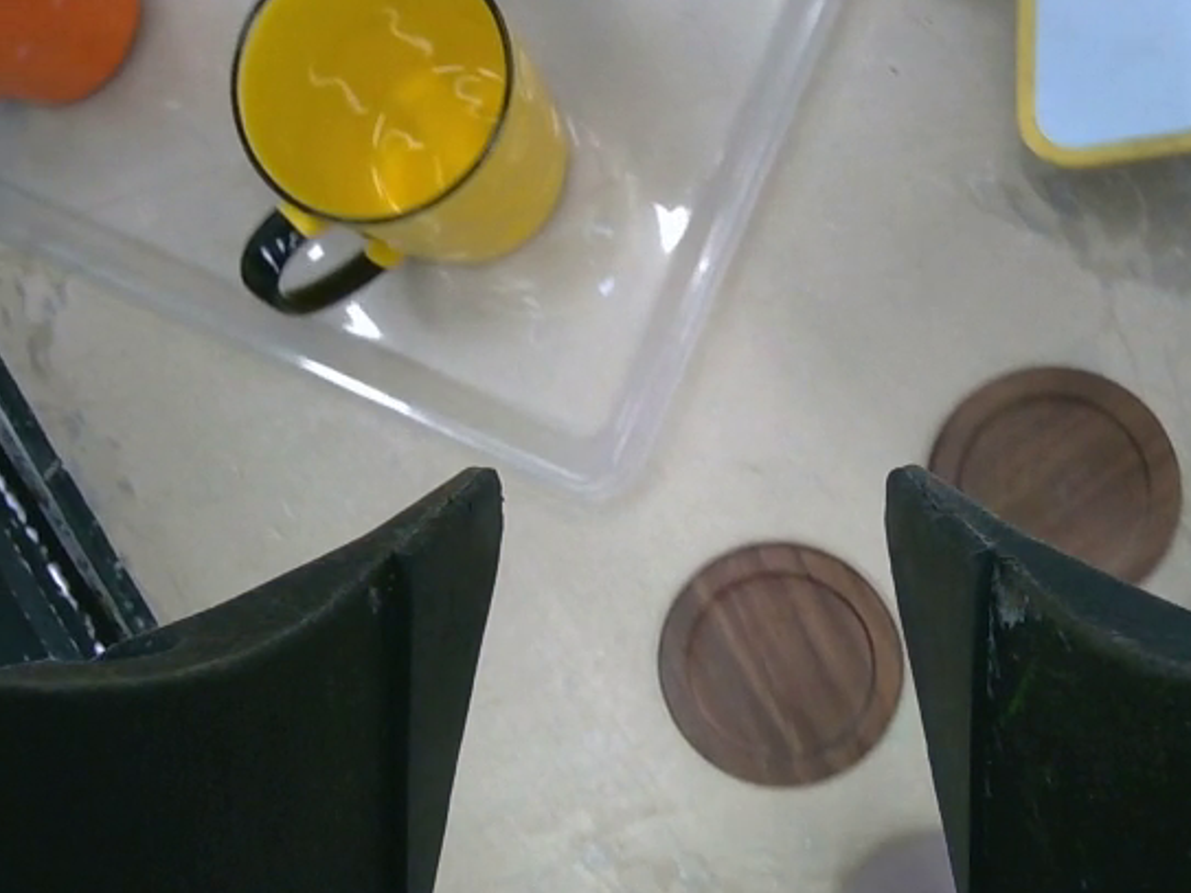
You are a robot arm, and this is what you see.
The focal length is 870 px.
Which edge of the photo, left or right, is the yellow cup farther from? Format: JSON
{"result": "right"}
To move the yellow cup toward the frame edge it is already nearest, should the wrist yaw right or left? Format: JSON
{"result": "right"}
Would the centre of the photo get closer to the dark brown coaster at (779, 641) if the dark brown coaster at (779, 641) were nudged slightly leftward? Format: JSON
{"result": "yes"}
